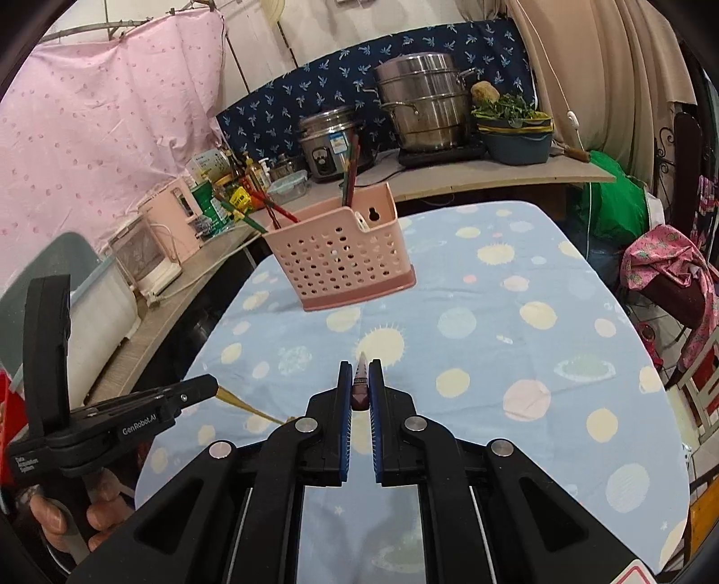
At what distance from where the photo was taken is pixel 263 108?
100.7cm

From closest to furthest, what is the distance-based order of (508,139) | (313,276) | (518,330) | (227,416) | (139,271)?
(518,330) < (227,416) < (313,276) < (508,139) < (139,271)

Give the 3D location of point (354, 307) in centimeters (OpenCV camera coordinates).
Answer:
(-1.0, 0.8, 40.9)

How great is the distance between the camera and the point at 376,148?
1.137 meters

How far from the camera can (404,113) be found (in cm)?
68.4

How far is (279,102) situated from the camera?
38.77 inches

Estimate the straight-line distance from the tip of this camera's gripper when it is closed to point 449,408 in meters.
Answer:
0.159

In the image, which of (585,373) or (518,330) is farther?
(518,330)

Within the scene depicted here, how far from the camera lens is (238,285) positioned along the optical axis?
84.8 cm

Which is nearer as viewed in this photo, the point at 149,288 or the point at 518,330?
the point at 518,330

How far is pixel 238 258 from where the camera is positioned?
0.807 meters

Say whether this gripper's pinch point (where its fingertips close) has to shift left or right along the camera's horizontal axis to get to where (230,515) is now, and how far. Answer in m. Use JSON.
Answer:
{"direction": "left", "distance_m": 0.034}

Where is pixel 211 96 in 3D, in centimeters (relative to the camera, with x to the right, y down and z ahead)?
(-73.0, -100.0, 92.9)

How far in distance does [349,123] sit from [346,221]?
71.4 centimetres

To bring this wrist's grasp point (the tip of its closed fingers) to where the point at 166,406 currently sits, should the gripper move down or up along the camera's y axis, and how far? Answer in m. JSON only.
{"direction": "down", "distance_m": 0.026}

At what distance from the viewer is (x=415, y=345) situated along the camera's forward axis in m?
0.321

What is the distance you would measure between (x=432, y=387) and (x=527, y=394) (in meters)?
0.099

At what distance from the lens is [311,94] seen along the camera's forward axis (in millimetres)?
947

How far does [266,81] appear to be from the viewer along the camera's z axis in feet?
3.228

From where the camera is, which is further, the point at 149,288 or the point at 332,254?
the point at 149,288

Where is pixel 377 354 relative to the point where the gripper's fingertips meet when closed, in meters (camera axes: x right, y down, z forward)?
(0.018, 0.026, 0.202)

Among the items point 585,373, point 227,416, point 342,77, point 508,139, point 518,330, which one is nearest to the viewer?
point 585,373

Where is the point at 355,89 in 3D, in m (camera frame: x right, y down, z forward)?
(-0.024, -0.887, 0.915)

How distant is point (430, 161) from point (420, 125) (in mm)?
121

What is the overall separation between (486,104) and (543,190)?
29.3cm

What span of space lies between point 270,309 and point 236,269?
0.427m

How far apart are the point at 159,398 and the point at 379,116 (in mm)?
1240
